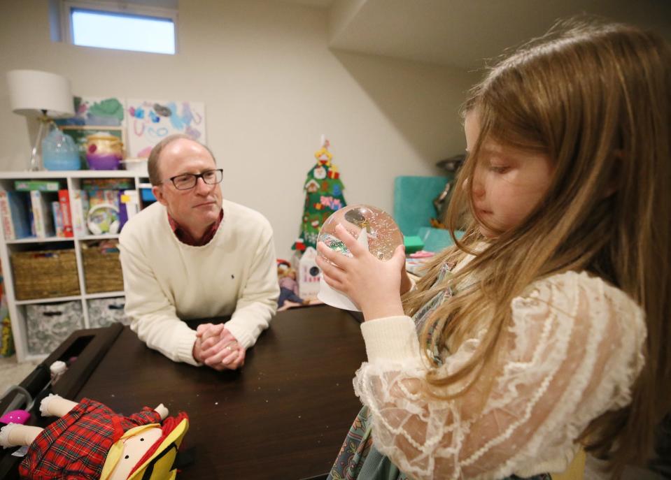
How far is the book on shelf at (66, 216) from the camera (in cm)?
225.2
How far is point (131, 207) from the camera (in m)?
2.301
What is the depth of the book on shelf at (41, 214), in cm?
222.5
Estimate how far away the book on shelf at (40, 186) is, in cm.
218.0
